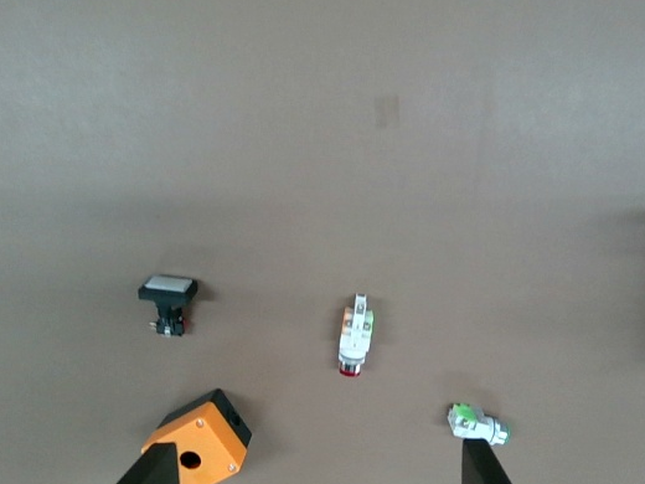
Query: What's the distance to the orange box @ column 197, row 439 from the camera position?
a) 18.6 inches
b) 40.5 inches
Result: a
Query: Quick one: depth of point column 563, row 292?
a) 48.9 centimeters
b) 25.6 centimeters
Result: a
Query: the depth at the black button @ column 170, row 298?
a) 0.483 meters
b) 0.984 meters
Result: a
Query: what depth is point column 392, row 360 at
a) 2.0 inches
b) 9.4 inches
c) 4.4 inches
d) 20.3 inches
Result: d
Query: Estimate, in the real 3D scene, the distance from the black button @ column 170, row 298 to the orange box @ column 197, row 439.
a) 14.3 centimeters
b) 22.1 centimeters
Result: a
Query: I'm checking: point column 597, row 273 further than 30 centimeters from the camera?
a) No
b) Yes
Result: b
